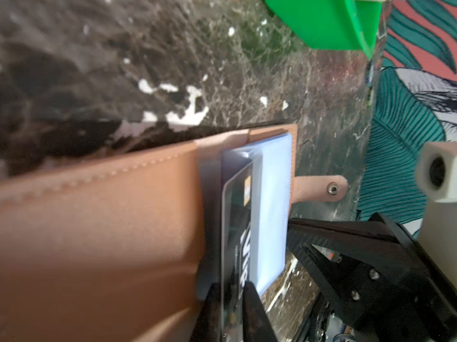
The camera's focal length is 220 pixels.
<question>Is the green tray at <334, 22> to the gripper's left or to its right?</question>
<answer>right</answer>
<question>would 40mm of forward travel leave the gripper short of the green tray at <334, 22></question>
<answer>yes</answer>
